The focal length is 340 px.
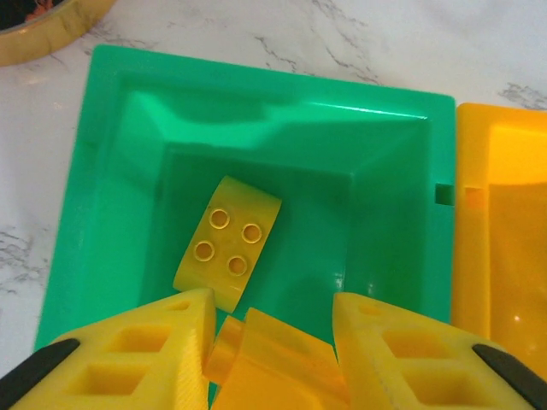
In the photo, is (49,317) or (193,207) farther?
(193,207)

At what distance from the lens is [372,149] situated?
0.144m

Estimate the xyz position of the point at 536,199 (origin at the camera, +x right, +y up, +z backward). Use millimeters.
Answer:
(153, 2, -192)

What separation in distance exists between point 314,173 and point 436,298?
96 millimetres

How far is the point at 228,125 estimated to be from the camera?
13.6 cm

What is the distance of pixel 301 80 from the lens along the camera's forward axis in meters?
0.110

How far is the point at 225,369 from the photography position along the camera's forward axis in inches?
3.06

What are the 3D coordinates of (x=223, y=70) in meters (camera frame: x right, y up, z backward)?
(-0.016, 0.043, -0.107)

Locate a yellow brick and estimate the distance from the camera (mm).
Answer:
(273, 359), 81 mm

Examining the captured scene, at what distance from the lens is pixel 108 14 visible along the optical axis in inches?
7.38

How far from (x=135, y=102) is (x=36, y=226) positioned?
0.347 feet

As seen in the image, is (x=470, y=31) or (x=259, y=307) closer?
(x=259, y=307)

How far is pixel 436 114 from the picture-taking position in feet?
0.366

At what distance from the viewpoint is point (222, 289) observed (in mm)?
153

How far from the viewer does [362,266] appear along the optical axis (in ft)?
0.525

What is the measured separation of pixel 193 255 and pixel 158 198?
0.123 ft

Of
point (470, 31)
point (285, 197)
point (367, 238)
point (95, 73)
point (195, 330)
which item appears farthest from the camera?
point (470, 31)
